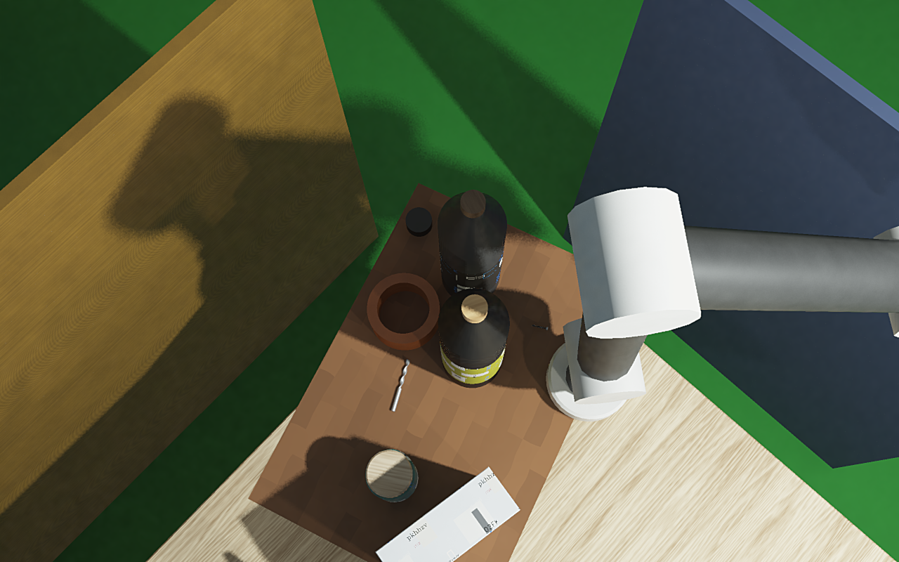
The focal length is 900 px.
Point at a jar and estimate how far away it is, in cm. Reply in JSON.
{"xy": [391, 475], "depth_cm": 116.2}
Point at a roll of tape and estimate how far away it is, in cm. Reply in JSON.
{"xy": [392, 288], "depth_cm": 131.7}
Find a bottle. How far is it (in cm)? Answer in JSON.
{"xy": [471, 242], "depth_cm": 109.8}
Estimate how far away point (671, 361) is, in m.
2.200
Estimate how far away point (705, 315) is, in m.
1.982
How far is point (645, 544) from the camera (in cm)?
124.5
